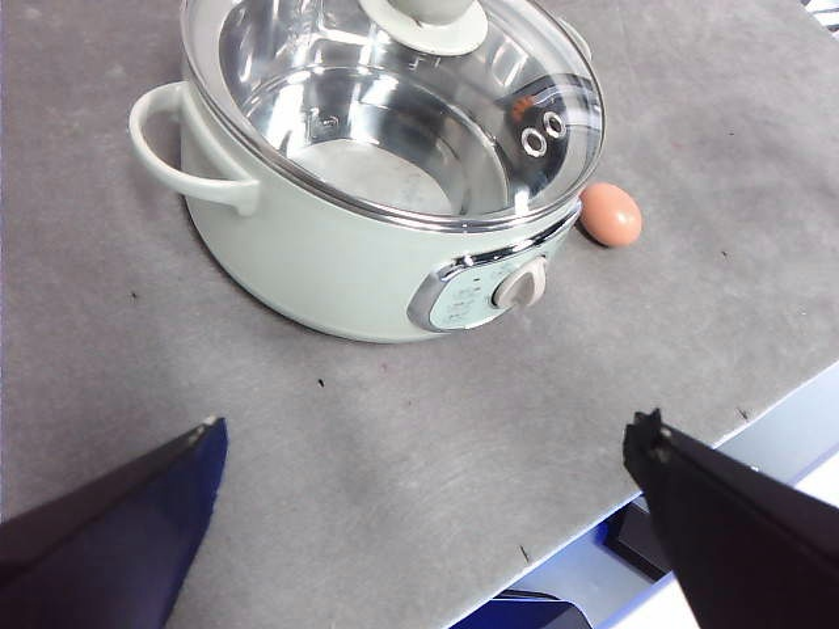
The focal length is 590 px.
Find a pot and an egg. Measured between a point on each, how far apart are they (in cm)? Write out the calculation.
Pot: at (383, 173), depth ~ 46.1 cm
Egg: at (610, 216), depth ~ 49.1 cm
Offset across the image ~ 18.7 cm
Depth offset = 49.1 - 46.1 = 3.0 cm
Straight-line distance = sqrt(offset across the image**2 + depth offset**2) = sqrt(18.7**2 + 3.0**2) = 18.9 cm
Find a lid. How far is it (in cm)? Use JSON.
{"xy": [476, 140], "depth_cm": 45.0}
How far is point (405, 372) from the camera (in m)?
0.39
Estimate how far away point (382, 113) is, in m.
0.46
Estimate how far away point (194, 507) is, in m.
0.12
